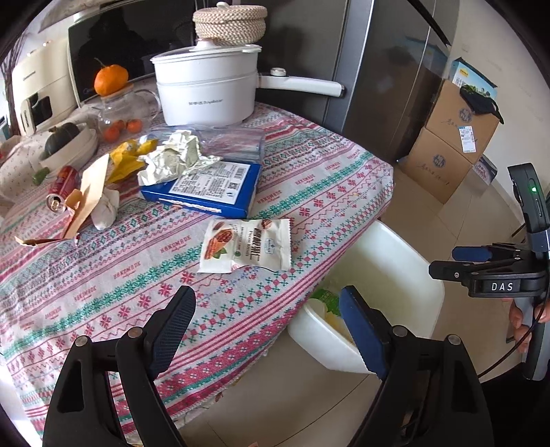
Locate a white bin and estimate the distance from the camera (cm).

column 395, row 275, 37.9 cm

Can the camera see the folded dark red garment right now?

no

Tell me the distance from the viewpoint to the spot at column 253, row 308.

approximately 20.8 cm

